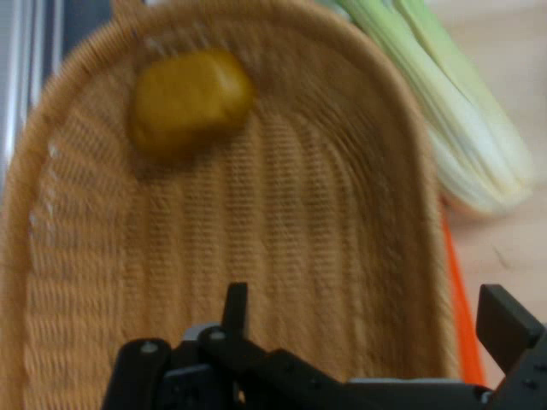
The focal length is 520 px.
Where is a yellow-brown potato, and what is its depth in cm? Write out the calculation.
Position in the image: (192, 97)
Edge pixels: (129, 120), (252, 88)
Apparent span = √((252 − 129)² + (120 − 88)²) = 127 px
True span ≈ 8.9 cm
Depth = focal length × true span ÷ apparent span = 520 × 8.9 ÷ 127 = 36.4 cm
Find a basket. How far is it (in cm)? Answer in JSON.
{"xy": [314, 209], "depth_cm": 35.7}
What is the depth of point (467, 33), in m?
0.363
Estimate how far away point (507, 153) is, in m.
0.300
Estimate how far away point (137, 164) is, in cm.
39.3
